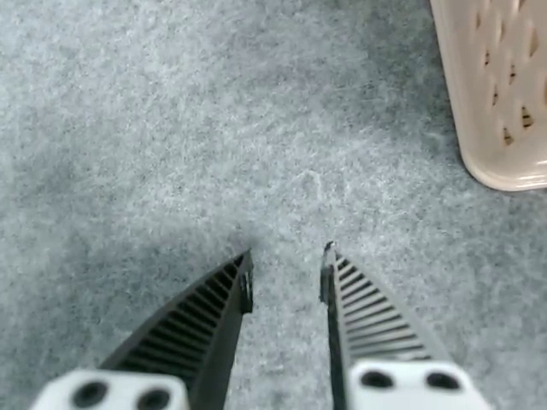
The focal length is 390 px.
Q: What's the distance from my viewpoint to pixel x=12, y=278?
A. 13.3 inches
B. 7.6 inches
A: B
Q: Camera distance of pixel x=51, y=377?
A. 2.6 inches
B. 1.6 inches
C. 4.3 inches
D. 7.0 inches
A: D
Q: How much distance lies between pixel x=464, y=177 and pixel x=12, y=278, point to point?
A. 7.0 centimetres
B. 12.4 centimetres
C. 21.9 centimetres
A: C
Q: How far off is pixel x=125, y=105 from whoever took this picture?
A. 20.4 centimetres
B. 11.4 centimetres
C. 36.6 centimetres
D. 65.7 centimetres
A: A
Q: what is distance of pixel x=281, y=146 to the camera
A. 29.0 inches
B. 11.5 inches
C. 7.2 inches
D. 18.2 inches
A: C
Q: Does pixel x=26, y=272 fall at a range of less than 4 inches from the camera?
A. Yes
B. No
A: B
